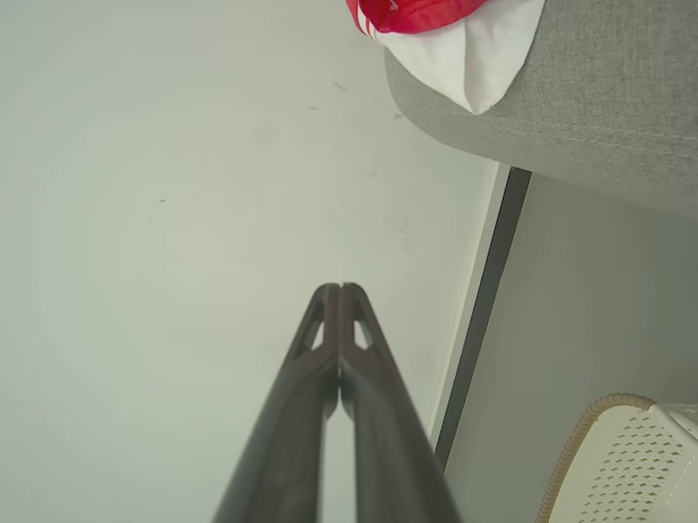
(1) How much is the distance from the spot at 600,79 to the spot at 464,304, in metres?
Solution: approx 0.612 m
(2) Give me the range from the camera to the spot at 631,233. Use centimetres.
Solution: Its depth is about 50.3 cm.
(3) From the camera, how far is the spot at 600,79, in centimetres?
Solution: About 17.1 cm from the camera.
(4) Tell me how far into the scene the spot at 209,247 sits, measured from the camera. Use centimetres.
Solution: Maybe 64.3 cm.
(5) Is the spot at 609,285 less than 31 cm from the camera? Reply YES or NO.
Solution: NO
